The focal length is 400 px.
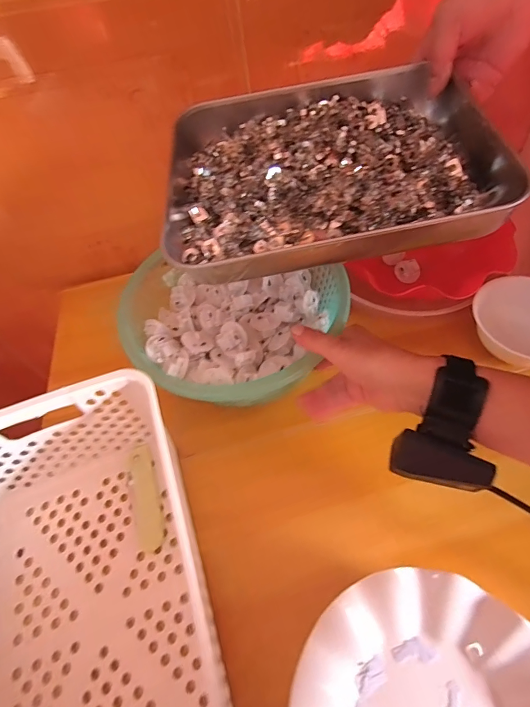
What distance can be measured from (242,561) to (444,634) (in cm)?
16.8

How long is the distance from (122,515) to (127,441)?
0.224ft

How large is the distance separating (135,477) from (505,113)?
23.07 inches

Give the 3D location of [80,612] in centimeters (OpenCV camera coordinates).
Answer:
(-15.5, 21.6, 36.0)

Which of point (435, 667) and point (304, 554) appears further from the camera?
point (304, 554)

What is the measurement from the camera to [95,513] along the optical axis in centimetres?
40.2

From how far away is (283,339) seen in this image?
0.420 metres

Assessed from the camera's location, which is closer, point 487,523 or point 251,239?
point 251,239

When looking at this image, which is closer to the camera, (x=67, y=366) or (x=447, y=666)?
(x=447, y=666)

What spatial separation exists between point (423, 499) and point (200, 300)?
32.7 cm

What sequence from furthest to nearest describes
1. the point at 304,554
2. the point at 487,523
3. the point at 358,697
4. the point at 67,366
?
the point at 67,366 → the point at 304,554 → the point at 487,523 → the point at 358,697

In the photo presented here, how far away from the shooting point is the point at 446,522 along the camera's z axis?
0.362 metres

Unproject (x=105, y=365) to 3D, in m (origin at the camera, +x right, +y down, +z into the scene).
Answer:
(-0.215, 0.014, 0.555)

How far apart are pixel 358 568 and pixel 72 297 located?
0.480 meters

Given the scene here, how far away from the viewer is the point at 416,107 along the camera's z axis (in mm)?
353

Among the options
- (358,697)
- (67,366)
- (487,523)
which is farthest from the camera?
(67,366)

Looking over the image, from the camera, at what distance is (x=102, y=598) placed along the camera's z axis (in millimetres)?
361

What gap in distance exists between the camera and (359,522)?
0.389 m

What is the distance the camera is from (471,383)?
28.2 cm

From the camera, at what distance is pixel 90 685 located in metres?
0.330

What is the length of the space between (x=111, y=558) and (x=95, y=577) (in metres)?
0.018

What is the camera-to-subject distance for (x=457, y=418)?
11.27 inches

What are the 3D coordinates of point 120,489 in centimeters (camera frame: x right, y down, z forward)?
(-14.1, 13.2, 41.0)
